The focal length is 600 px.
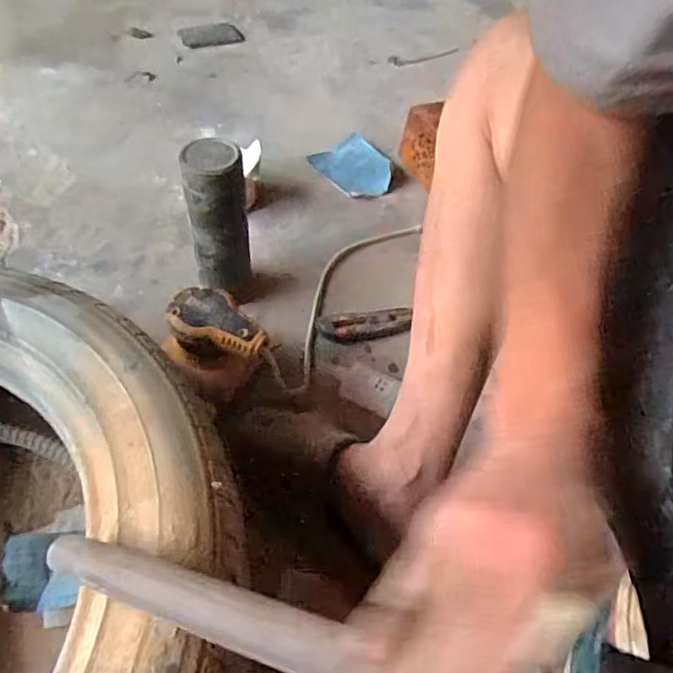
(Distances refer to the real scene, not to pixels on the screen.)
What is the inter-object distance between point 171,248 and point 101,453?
0.449m

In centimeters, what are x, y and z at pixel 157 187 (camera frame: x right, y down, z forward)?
(-27.4, -22.8, 92.0)

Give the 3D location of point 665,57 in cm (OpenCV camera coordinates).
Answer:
(14.9, -12.6, 27.2)

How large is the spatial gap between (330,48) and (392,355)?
803mm

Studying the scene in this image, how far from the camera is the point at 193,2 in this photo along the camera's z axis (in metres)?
1.301

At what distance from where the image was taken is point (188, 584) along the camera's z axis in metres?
0.326

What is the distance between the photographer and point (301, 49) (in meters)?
1.265

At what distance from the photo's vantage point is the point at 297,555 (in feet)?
1.870

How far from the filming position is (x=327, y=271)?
83.5 centimetres

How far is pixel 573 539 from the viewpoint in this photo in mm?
282

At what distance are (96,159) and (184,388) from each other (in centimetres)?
60.3

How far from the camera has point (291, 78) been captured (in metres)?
1.168

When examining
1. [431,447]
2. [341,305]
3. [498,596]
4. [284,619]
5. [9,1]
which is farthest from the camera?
[9,1]

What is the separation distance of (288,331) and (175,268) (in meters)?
0.191

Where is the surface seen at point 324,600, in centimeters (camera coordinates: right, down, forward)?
(-1.1, 24.4, 55.3)

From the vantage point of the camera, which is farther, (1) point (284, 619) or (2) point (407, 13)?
(2) point (407, 13)

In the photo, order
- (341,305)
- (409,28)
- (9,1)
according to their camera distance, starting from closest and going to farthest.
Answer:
(341,305)
(409,28)
(9,1)

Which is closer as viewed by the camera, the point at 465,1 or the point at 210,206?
the point at 210,206

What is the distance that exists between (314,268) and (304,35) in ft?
2.415

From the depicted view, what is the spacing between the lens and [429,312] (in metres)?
0.510

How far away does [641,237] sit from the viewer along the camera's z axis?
413mm

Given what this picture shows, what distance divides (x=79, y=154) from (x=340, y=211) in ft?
1.357

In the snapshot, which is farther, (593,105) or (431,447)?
(431,447)
